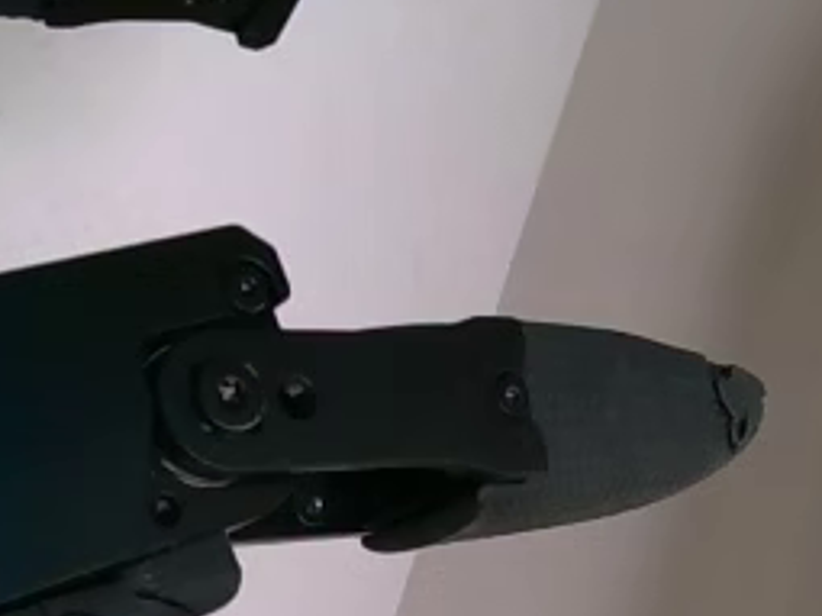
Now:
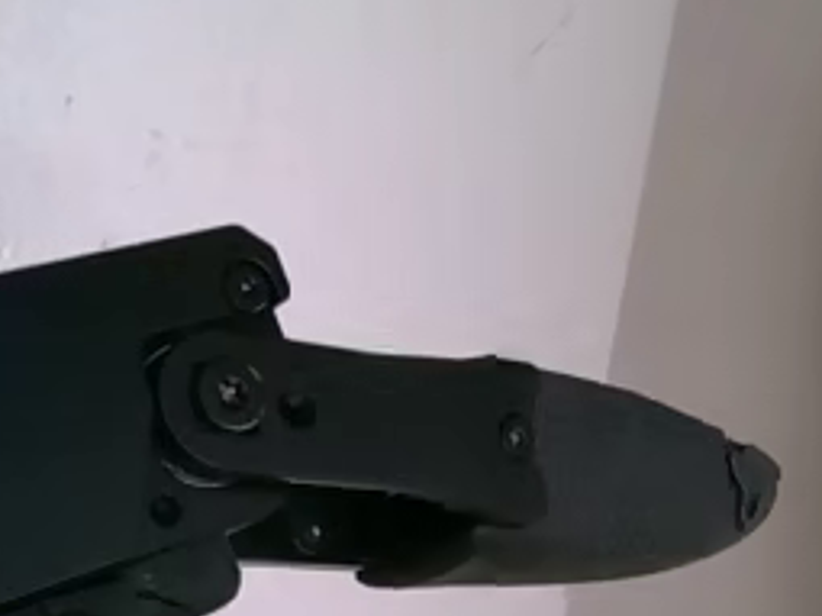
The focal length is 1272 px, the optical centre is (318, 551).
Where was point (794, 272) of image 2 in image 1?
[698, 218]
